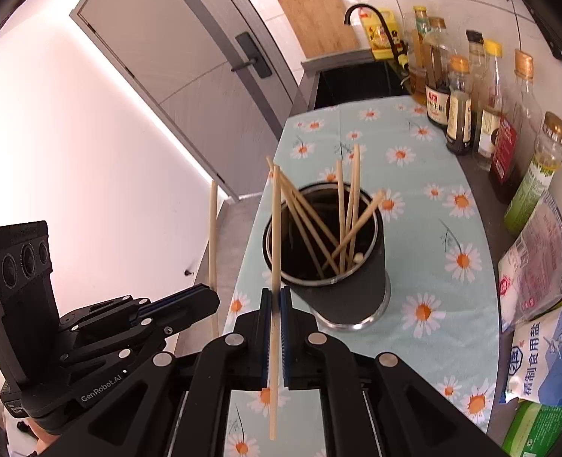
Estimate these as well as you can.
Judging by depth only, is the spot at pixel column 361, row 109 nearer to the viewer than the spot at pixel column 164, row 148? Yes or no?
Yes.
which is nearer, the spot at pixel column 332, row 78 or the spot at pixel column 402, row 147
The spot at pixel column 402, row 147.
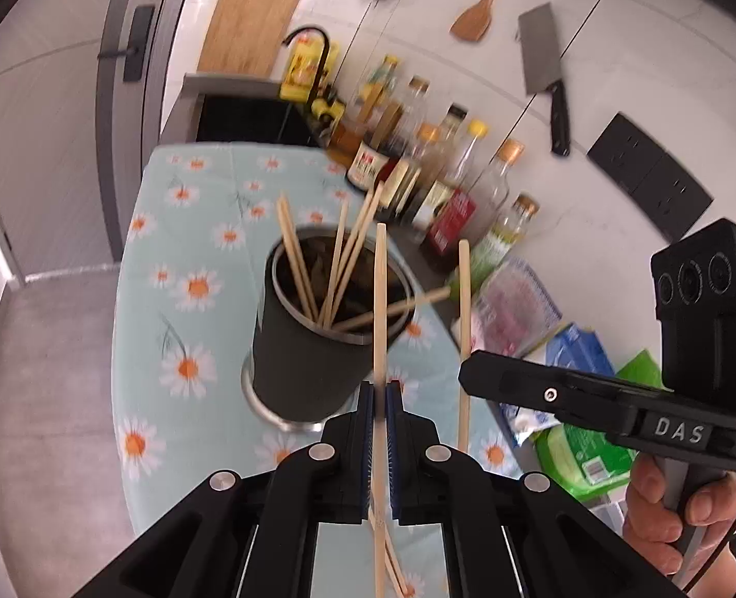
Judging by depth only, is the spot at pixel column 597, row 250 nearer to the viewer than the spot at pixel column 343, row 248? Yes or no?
No.
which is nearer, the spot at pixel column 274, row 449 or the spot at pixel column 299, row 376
The spot at pixel column 299, row 376.
